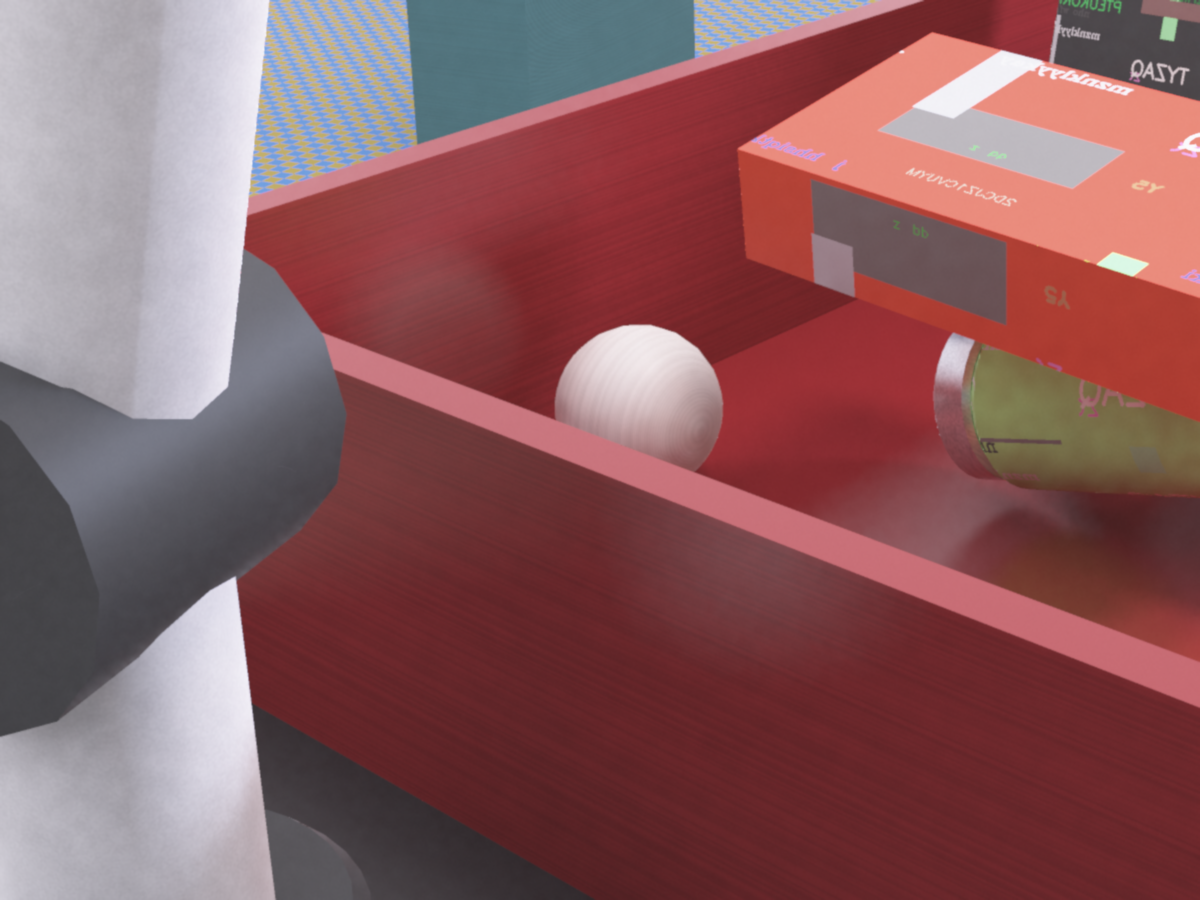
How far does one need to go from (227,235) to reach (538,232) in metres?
0.36

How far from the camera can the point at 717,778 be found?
0.48m

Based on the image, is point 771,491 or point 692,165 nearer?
point 771,491

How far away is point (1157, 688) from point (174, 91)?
20.3 centimetres

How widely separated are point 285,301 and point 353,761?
0.20 meters

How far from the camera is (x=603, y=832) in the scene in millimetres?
522

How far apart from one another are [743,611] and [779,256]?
227 mm

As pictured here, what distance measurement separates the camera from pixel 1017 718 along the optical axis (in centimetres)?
41.3

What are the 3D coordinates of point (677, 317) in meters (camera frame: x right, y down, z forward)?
(0.029, -0.050, 0.811)

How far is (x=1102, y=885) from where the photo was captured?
412 mm

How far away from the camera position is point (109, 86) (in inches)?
14.12

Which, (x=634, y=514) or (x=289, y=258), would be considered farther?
(x=289, y=258)

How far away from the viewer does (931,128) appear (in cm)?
65.2

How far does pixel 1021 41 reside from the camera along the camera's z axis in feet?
3.04

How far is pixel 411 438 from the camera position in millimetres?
525

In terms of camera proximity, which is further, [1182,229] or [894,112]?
[894,112]

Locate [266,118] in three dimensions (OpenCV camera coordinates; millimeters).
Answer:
(-532, -529, 3430)

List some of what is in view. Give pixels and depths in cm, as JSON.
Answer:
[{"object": "ball", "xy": [644, 394], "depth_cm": 70.0}]
